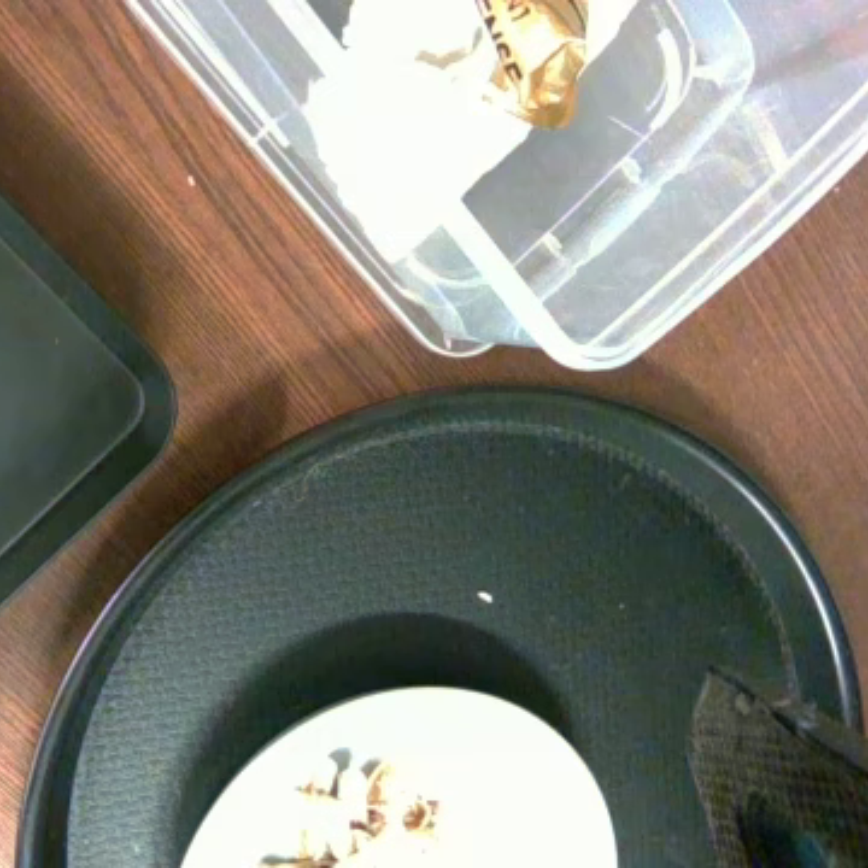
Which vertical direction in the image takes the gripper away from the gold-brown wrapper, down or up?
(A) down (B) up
A
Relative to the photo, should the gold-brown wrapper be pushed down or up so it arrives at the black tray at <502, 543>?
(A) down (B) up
A
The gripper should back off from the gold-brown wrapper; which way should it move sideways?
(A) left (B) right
A
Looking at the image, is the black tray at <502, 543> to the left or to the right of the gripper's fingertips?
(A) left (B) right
B
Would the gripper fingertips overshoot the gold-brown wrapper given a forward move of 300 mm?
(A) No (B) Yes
B
